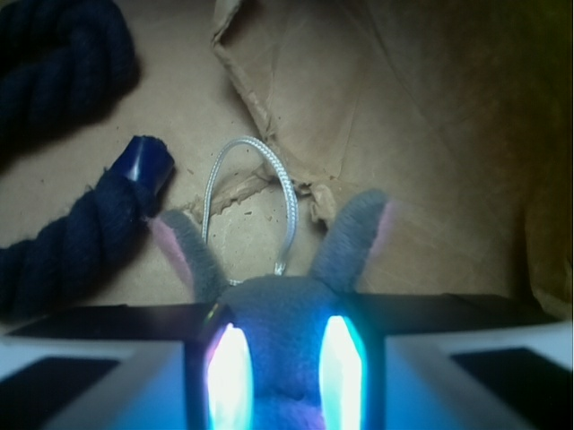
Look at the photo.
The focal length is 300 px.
The surface at (466,283) appears at a camera distance of 84 mm.
From the surface at (466,283) to the surface at (62,68) it is 127 mm.
The distance between the lens and the surface at (62,68) is 72 mm.
In camera coordinates, the surface at (309,232) has a depth of 85 mm.
The depth at the surface at (298,187) is 83 mm.
The z-distance from the camera to the surface at (404,133) is 93 mm.
The surface at (91,273) is at a depth of 65 mm.
